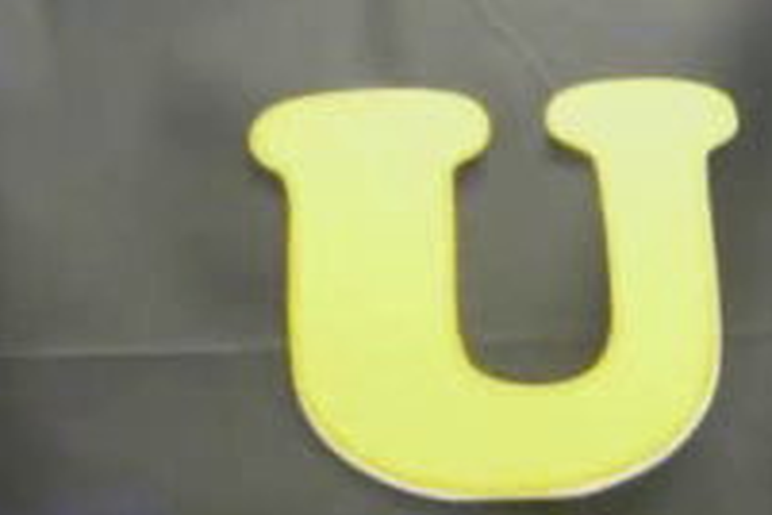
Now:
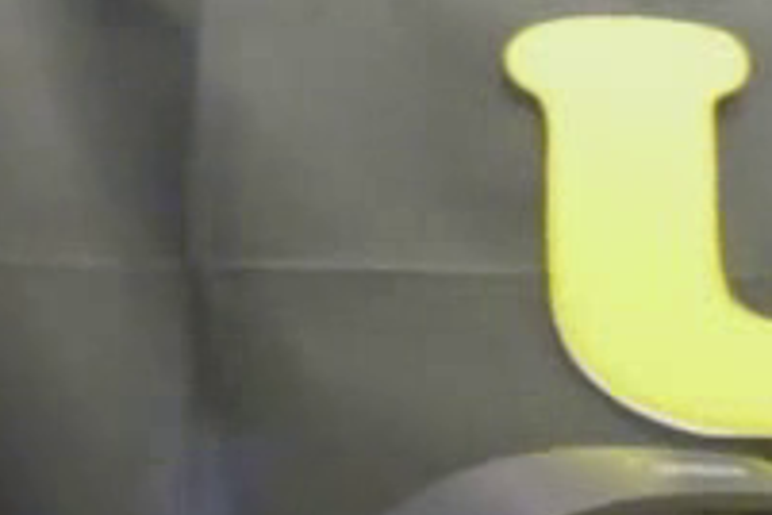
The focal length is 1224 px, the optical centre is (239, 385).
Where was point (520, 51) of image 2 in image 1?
[264, 130]
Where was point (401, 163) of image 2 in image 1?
[155, 245]
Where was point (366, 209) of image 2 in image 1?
[114, 293]
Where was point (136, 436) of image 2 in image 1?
out of view
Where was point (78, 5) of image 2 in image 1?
out of view
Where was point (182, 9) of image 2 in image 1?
out of view
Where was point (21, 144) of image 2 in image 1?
out of view
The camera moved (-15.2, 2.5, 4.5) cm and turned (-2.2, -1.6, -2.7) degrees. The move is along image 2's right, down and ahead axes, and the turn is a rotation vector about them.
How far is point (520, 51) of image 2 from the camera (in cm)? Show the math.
Match in image 1: (264, 130)
Lens distortion: too large to triangulate
Depth by eye ≈ 85.1 cm
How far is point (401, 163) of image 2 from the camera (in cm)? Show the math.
Match in image 1: (155, 245)
Lens distortion: too large to triangulate
Depth by eye ≈ 85.4 cm
